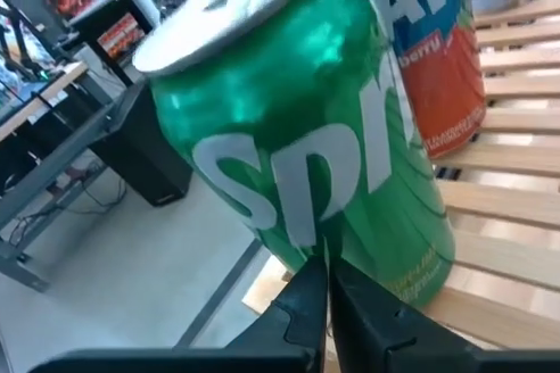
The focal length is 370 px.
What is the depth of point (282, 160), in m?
0.088
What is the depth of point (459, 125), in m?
0.174
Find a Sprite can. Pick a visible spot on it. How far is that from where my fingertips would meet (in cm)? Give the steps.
Where the fingertips would meet: pixel (327, 272), depth: about 11.0 cm
Sprite can: pixel (286, 119), depth: about 8.2 cm
Ahead = object depth - fingertip depth = 8.2 - 11.0 = -2.8 cm
Right of the fingertips: about -1.2 cm
Down from the fingertips: about -3.9 cm
Total distance = sqrt(ahead^2 + right^2 + down^2) = sqrt((-2.8)^2 + (-1.2)^2 + (-3.9)^2) = 4.9 cm
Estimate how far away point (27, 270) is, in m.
2.650
